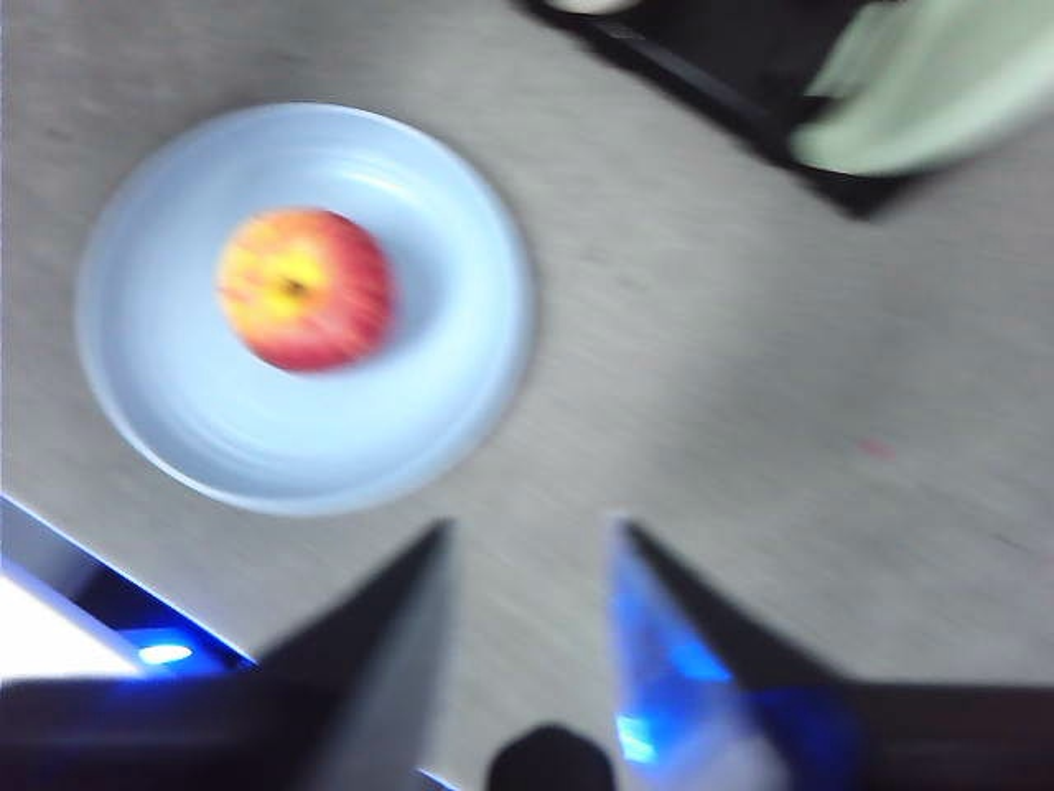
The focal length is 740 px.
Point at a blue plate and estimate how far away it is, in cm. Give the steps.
Position in the image: (430, 379)
Edge pixels: (303, 104), (303, 513)
Apparent span = 513 - 104 = 409 px
Real span ≈ 20.7 cm
Distance from the camera = focal length · real span / apparent span = 740 · 20.7 / 409 = 37.5 cm
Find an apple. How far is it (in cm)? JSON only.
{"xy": [305, 289], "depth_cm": 31.2}
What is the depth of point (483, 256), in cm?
38.0
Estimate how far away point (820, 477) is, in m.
0.39
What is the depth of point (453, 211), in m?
0.39
